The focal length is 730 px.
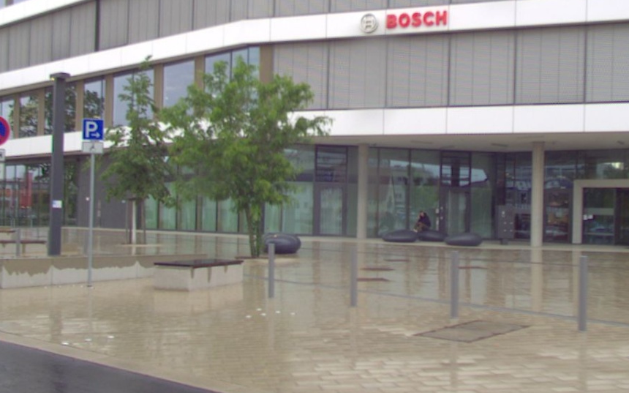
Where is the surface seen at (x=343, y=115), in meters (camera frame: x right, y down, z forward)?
(1.28, -3.41, 31.92)

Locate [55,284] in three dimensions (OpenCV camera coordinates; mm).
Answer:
(-5165, 1698, 14499)

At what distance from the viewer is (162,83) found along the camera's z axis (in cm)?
3850

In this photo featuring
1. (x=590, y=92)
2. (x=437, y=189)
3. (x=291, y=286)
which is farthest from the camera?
(x=437, y=189)

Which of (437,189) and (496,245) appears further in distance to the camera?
(437,189)

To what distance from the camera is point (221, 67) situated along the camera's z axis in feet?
68.6

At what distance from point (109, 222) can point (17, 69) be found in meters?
12.7

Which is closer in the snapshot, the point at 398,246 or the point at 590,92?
the point at 590,92

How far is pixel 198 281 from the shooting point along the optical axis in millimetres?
13710

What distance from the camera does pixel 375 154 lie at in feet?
127

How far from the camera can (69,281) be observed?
14.7m

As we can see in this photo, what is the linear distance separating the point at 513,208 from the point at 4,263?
2443 centimetres

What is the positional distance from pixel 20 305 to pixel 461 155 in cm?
2957

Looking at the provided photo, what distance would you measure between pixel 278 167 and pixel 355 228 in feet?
46.2

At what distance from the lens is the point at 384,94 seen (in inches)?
1249

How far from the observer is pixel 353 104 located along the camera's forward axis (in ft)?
106

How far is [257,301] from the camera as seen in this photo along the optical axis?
11998 millimetres

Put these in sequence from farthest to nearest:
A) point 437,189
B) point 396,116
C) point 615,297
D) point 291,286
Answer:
point 437,189 → point 396,116 → point 291,286 → point 615,297

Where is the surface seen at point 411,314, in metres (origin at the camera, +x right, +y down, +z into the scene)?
(1.40, 1.66, 10.51)

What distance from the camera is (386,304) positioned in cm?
1187

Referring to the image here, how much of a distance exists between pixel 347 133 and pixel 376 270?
524 inches

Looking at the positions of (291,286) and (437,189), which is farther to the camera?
(437,189)

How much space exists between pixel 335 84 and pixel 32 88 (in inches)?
910
